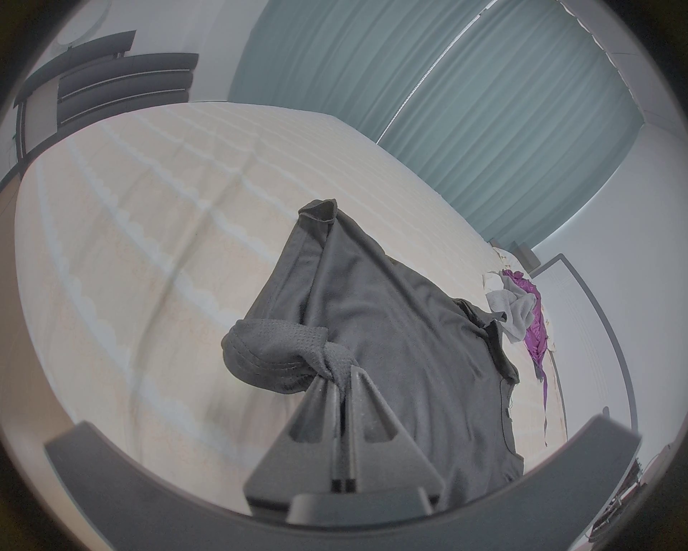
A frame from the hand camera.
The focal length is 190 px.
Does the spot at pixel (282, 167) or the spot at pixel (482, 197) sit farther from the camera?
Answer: spot at pixel (482, 197)
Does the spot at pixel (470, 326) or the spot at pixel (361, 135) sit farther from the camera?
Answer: spot at pixel (361, 135)
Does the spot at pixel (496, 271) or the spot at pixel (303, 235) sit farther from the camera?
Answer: spot at pixel (496, 271)
